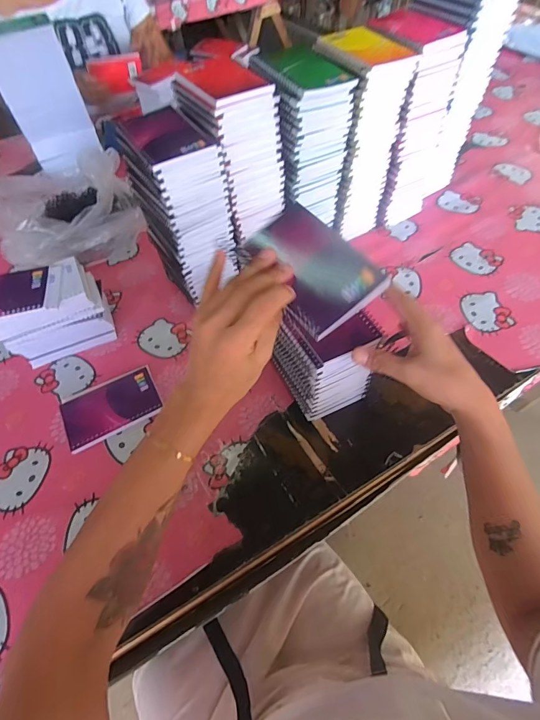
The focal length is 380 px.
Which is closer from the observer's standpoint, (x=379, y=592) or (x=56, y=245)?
(x=56, y=245)

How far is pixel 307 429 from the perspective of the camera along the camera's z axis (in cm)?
51.7

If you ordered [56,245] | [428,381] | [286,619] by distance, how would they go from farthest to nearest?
[56,245]
[286,619]
[428,381]

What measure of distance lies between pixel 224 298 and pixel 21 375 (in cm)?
44.5

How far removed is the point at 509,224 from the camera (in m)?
0.741

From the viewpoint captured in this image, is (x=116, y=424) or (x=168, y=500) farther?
(x=116, y=424)

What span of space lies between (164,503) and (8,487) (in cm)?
29.9

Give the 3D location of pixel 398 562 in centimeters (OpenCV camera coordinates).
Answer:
(40.2, 63.3, 120.3)

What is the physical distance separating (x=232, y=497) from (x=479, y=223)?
26.91 inches

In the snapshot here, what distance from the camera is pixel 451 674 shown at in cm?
106.8

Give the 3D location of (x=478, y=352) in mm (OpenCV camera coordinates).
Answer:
(315, -12, 581)

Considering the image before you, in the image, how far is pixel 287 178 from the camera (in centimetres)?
57.1

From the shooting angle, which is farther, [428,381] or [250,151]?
[250,151]

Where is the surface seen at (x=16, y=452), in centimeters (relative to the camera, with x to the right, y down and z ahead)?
(-34.2, 12.4, 51.8)

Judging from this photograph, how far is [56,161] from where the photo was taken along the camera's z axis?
2.755 feet

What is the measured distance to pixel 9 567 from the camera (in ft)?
1.443

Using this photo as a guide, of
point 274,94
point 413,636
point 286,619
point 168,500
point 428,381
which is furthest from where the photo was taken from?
point 413,636

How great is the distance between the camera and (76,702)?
9.89 inches

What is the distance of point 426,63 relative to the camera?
1.758 feet

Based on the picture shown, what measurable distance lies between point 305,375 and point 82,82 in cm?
102.1

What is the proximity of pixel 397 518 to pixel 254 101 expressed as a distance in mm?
1228

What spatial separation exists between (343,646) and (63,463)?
1.461ft

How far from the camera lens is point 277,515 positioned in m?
0.459
